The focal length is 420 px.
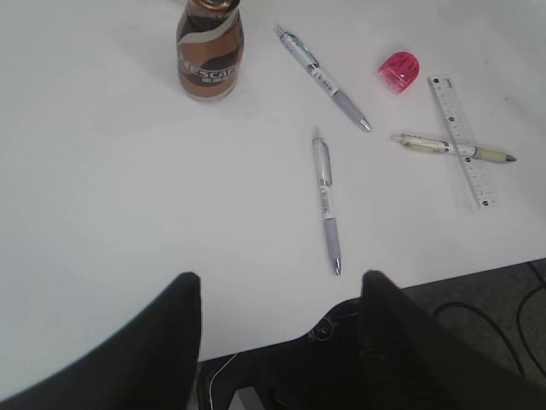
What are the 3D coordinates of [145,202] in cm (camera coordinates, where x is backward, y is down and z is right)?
(-38.7, 1.1, -11.8)

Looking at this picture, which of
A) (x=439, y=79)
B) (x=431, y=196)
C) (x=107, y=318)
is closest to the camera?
(x=107, y=318)

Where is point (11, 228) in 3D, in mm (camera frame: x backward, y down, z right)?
(-360, 32, -223)

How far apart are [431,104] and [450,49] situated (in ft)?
0.259

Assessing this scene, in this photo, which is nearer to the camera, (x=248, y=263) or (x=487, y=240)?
(x=248, y=263)

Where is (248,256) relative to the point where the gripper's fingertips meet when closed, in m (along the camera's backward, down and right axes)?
(-0.276, 0.030, -0.026)

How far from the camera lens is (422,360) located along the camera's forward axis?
0.076 m

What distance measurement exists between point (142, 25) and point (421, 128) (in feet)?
1.029

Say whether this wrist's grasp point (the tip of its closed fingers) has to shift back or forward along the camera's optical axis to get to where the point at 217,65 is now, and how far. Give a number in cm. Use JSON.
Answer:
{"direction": "forward", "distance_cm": 23.0}

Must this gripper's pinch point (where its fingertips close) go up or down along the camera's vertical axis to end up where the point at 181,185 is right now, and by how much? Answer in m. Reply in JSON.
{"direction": "up", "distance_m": 0.037}

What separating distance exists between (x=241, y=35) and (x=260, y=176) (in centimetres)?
13.4

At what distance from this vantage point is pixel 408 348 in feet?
0.272

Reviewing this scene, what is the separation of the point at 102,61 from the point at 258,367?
29.46 inches

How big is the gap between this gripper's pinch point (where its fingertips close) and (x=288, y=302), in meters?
0.285

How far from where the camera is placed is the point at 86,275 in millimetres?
363

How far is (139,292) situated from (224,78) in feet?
0.667

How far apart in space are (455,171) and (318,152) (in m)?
0.159

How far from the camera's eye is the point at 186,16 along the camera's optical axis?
0.319 metres

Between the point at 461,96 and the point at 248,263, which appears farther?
the point at 461,96

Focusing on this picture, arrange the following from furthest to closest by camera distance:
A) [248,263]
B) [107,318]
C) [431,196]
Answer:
1. [431,196]
2. [248,263]
3. [107,318]

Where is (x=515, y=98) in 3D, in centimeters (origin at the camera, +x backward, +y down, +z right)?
(-50.0, -10.9, 28.5)

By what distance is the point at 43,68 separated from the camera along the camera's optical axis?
397 mm

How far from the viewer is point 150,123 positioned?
40.5cm

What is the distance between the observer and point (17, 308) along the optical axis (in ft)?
1.137

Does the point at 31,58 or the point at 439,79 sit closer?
the point at 31,58

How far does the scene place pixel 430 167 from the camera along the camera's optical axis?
457 millimetres

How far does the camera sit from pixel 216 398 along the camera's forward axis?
94.7 cm
